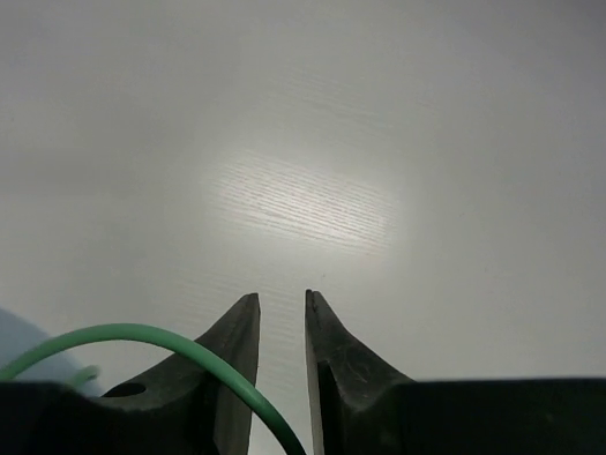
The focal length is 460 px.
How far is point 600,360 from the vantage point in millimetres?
439

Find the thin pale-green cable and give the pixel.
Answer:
(146, 336)

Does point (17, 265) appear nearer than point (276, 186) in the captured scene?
Yes

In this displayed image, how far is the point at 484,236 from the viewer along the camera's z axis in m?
0.427

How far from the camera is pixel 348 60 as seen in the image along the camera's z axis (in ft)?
1.376

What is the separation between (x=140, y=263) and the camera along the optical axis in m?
0.346

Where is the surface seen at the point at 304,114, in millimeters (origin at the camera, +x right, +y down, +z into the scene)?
(1, -98, 400)

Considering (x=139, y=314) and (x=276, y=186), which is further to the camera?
(x=276, y=186)

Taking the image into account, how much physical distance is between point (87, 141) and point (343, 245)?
0.220 meters

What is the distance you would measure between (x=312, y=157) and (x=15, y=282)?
24.8cm

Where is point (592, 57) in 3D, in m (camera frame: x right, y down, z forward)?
(0.312, -0.184, 0.497)

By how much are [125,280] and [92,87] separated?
0.154 metres

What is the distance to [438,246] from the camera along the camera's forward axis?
1.355ft

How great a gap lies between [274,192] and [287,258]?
0.184ft

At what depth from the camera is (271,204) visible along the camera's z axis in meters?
0.380

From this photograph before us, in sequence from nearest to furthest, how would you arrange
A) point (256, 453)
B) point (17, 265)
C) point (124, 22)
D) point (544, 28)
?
point (256, 453) < point (17, 265) < point (124, 22) < point (544, 28)

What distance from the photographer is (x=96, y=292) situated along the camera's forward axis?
1.099 ft

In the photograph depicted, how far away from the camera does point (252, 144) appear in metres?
0.384
